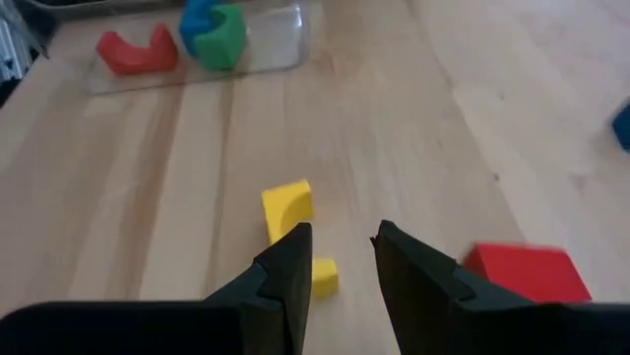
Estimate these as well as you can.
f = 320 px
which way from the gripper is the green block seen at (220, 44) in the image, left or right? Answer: left
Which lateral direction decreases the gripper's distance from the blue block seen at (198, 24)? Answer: left
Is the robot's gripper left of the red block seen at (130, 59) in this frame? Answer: nope
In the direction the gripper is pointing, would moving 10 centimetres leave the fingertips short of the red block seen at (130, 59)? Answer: yep
